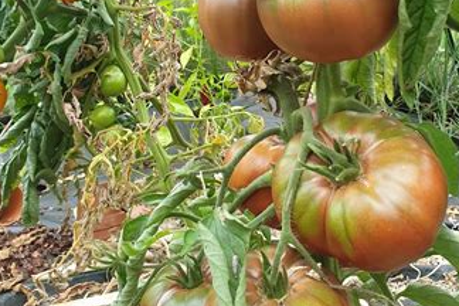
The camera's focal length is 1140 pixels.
The distance between the lens and the cluster of tomatoes at pixel [259, 19] is 61.0 cm.
The tomato calyx at pixel [333, 162] lies at roughly 58.2 cm from the camera.
